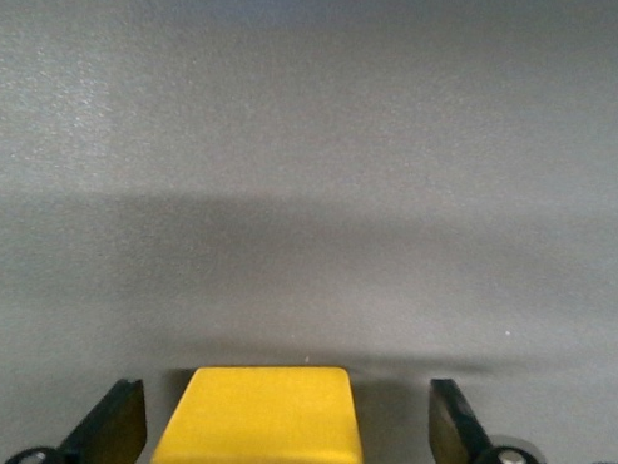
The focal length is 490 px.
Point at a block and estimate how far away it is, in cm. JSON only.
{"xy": [257, 443], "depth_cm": 11.5}
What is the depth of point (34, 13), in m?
0.144
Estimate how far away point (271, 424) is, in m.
0.123
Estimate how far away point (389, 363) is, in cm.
15.9
